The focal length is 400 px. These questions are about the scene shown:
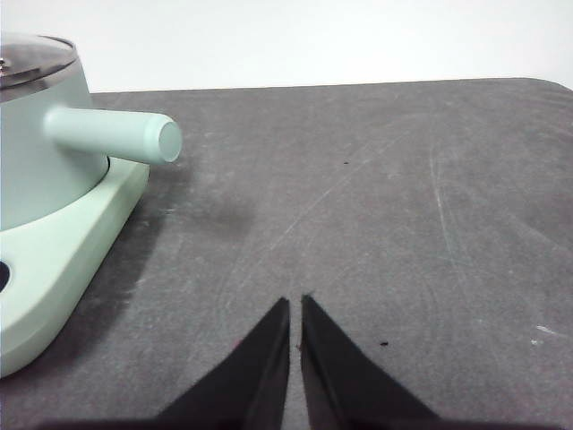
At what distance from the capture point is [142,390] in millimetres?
230

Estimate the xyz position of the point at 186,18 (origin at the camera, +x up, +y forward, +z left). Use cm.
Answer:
(30.2, 62.8, 16.5)

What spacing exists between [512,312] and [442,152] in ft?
0.786

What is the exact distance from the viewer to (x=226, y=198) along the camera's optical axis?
397 millimetres

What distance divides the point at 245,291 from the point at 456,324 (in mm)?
144

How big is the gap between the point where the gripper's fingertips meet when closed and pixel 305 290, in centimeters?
17.0

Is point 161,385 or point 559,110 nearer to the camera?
point 161,385

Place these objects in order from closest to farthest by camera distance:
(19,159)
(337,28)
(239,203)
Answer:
(19,159), (239,203), (337,28)

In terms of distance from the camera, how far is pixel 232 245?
0.336 metres

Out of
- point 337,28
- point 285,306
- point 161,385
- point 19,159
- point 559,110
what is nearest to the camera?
point 285,306

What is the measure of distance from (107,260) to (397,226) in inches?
9.51

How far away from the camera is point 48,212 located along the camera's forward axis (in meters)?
0.278

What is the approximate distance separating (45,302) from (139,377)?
67 mm

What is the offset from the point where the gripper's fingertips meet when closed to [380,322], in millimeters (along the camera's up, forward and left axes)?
(-42, 143, -56)

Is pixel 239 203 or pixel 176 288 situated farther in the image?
pixel 239 203

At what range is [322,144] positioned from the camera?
0.495 m

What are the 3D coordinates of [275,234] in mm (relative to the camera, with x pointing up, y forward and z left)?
(-18, 347, 16)

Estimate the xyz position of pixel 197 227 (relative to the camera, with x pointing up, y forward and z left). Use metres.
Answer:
(-0.013, 0.358, 0.085)

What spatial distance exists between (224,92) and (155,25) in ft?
0.467

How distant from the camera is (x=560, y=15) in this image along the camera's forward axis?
0.618 metres

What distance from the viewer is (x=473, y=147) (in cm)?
47.5

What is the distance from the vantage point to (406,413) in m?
0.067

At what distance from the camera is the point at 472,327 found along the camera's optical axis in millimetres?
260

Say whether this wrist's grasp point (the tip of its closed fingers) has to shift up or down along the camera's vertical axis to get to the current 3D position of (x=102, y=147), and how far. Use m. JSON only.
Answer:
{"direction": "up", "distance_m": 0.071}

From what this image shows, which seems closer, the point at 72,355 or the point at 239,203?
the point at 72,355

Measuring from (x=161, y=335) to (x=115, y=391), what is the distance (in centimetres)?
4.2

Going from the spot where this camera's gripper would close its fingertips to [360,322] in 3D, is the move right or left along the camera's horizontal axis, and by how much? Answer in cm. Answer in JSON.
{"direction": "right", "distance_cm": 4.3}
